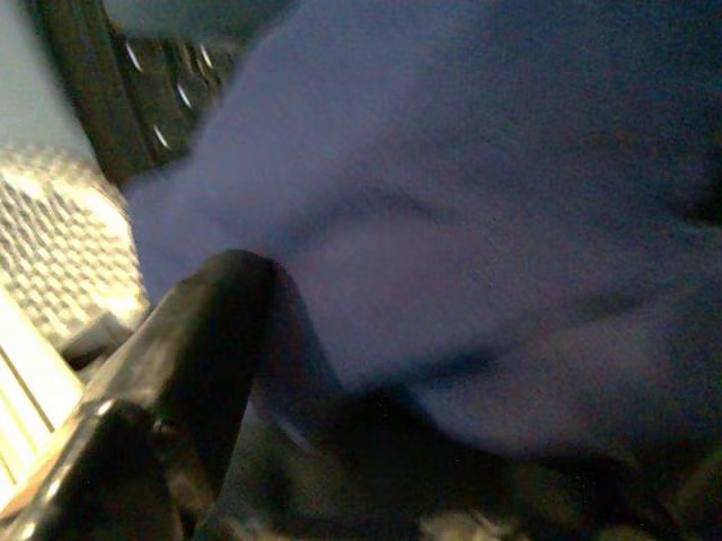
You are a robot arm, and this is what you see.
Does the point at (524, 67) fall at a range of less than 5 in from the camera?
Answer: yes
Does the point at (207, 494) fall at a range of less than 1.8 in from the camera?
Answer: no
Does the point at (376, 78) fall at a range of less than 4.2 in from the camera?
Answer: yes
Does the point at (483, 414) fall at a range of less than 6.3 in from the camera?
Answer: yes
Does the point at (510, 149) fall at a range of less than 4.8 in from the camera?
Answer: yes
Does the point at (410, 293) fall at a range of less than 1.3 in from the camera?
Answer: no
